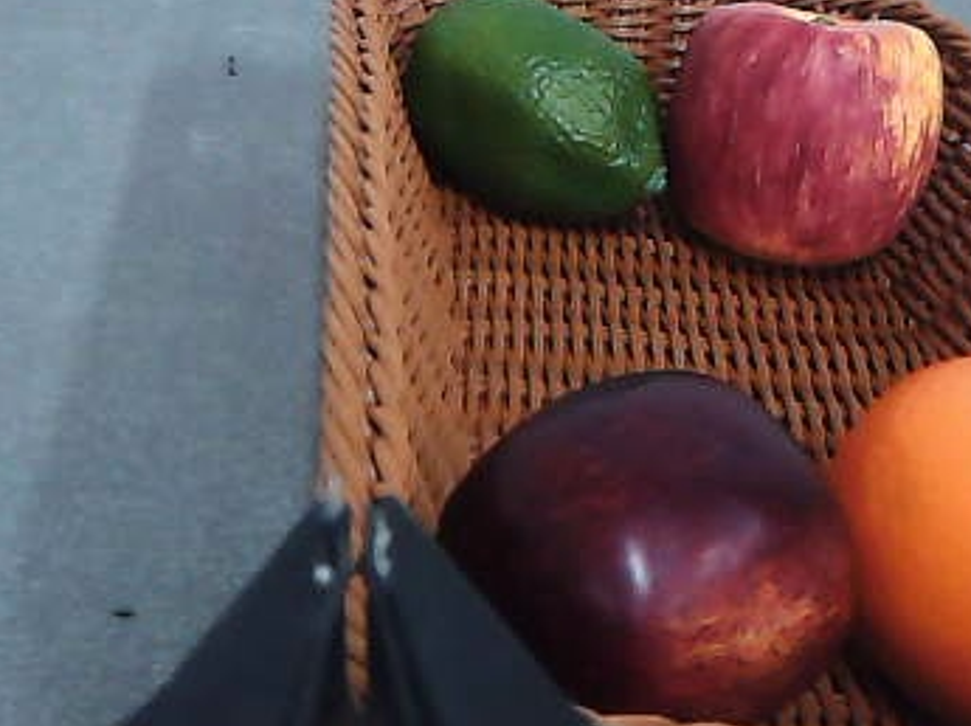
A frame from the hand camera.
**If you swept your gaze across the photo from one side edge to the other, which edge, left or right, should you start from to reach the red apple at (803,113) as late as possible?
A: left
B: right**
A

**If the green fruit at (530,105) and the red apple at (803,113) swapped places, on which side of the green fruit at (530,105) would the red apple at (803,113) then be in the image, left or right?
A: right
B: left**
B

